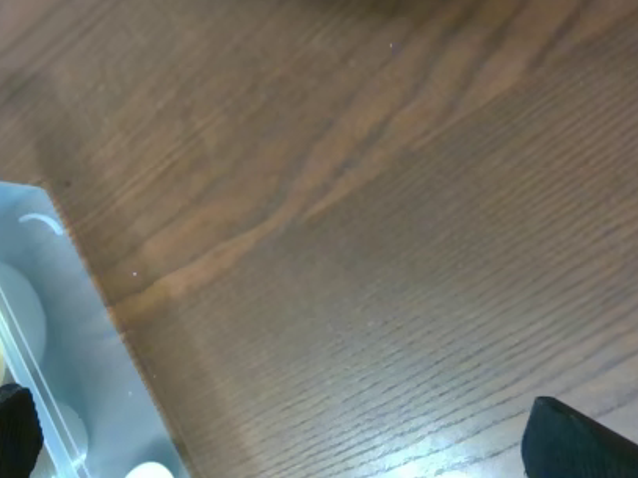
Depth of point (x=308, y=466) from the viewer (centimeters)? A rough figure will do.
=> 31
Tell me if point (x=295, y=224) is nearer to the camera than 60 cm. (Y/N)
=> Y.
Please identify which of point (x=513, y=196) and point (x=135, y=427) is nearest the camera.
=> point (x=513, y=196)
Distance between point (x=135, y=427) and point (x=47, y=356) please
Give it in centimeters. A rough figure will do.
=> 8
